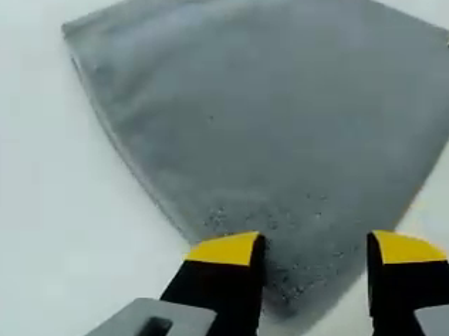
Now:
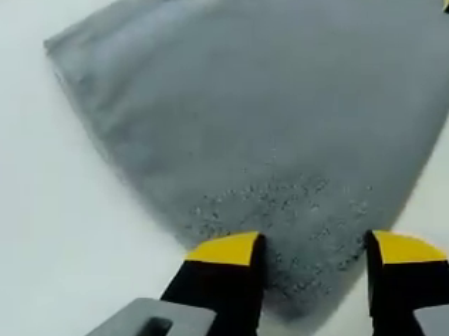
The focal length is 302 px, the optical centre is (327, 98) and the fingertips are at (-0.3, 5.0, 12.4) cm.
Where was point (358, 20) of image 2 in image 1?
[369, 45]
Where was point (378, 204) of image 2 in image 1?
[376, 219]
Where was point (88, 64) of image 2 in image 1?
[106, 54]
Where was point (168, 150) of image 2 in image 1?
[179, 149]
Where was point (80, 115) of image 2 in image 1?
[93, 103]
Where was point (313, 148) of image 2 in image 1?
[318, 161]
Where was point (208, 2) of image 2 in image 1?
[228, 9]
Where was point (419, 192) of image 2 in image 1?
[414, 211]
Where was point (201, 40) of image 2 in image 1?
[218, 46]
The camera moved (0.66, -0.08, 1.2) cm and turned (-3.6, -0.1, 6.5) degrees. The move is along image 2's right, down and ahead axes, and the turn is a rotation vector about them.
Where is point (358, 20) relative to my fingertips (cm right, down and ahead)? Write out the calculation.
Same point in image 1: (369, 45)
Lens distortion: small
With the camera's turn undone = (369, 45) rotated by (3.6, 0.1, -6.5) degrees = (363, 21)
Parallax in x = 363 - 358 = 5 px, too small to triangulate
Depth ≈ 27.9 cm
Right of the camera ≈ 3.0 cm
Down from the camera ≈ -7.4 cm
From the fingertips = (right, down, depth) - fingertips = (3.0, -7.4, 27.9) - (-0.3, 5.0, 12.4) = (3.3, -12.4, 15.5) cm
Is that point where the fingertips would close? no
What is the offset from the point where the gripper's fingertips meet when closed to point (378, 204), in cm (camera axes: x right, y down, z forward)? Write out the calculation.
Same point in image 1: (376, 219)
Lens distortion: too large to triangulate
Depth ≈ 14.1 cm
Right of the camera ≈ 2.5 cm
Down from the camera ≈ 5.3 cm
From the fingertips = (right, down, depth) - fingertips = (2.5, 5.3, 14.1) - (-0.3, 5.0, 12.4) = (2.8, 0.3, 1.7) cm
Is that point where the fingertips would close? no
